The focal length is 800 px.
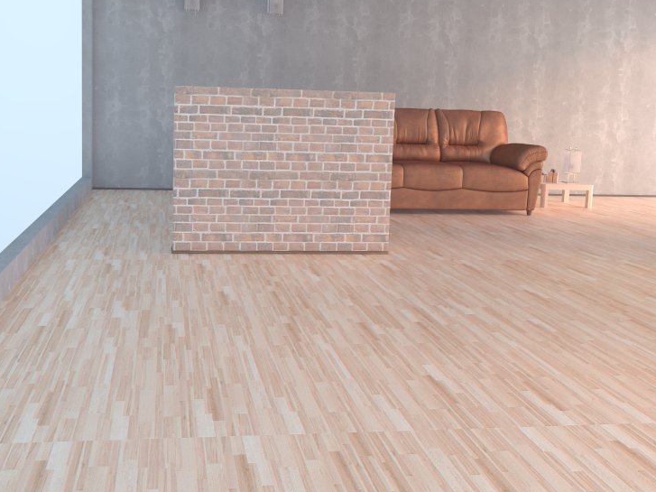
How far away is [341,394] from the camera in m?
2.74

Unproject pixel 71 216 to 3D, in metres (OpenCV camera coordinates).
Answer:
(-2.10, -0.24, 6.44)

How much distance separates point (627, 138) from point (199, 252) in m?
6.34

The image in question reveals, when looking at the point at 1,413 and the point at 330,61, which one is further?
the point at 330,61

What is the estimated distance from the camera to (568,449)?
94.0 inches

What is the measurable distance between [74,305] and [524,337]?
6.70 feet

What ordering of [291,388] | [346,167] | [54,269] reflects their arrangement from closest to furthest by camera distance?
[291,388], [54,269], [346,167]

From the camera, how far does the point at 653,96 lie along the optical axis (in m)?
9.51

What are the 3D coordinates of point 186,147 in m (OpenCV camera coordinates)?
(-0.89, -0.62, 4.95)

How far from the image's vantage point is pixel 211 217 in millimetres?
5060

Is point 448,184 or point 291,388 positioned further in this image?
point 448,184

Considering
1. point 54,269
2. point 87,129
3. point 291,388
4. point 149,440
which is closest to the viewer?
point 149,440

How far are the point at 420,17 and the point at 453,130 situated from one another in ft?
5.20

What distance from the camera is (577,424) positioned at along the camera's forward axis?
2.58m

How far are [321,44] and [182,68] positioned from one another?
1.53m

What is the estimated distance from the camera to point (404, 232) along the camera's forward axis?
628 cm

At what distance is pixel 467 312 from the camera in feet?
12.8

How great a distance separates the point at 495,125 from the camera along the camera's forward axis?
811 cm

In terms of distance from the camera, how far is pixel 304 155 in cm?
511

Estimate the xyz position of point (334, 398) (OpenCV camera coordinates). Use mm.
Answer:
(19, 505, 2691)

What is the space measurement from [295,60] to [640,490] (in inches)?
278

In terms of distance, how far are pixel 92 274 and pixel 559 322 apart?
2.44 meters

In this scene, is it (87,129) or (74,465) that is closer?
(74,465)
